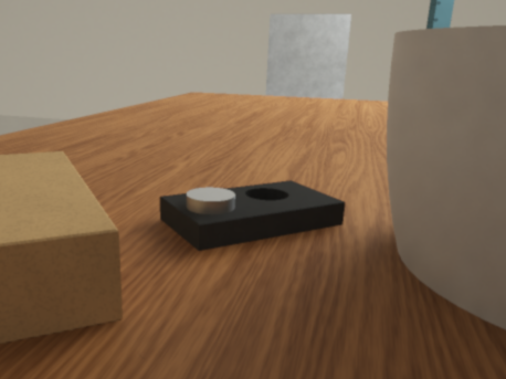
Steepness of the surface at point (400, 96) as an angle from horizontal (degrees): 87
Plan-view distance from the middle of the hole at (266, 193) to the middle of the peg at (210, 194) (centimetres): 4.7
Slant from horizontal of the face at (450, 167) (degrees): 82
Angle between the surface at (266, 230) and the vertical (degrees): 0
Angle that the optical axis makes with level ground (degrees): 16
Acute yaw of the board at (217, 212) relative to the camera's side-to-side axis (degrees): 32
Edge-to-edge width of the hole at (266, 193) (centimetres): 2.9
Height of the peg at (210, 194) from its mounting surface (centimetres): 0.8
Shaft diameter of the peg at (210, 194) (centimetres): 2.9
